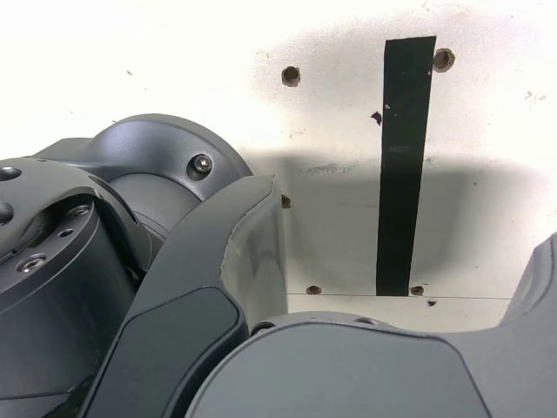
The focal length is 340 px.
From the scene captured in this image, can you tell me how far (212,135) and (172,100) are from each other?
2.5 centimetres

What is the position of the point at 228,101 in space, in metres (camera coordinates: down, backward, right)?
(-0.052, -0.163, -0.023)

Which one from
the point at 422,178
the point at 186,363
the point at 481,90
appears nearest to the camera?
the point at 186,363

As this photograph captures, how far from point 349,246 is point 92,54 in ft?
0.55

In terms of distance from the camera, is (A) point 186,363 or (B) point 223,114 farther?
(B) point 223,114

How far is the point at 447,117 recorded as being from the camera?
0.15 meters

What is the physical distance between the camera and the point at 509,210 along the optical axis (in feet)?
0.57

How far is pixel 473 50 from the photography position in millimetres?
137

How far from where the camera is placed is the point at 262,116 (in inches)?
6.46

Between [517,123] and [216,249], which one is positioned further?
[517,123]

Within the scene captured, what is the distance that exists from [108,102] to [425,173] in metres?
0.16

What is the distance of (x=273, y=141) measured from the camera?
17.0cm

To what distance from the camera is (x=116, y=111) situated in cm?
17.3

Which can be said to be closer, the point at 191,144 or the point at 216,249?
the point at 216,249

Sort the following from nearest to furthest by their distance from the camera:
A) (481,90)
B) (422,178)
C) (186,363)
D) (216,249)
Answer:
(186,363)
(216,249)
(481,90)
(422,178)

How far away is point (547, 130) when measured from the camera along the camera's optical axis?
0.15 meters

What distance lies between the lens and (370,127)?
0.524 feet

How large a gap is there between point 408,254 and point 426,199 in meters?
0.04

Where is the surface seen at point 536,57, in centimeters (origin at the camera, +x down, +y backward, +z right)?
(-6.1, -13.5, 10.5)

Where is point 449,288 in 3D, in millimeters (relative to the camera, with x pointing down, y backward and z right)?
(49, -207, 107)

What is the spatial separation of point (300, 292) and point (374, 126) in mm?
119

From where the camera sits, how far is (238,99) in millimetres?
161

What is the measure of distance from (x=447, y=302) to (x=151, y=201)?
0.19 m
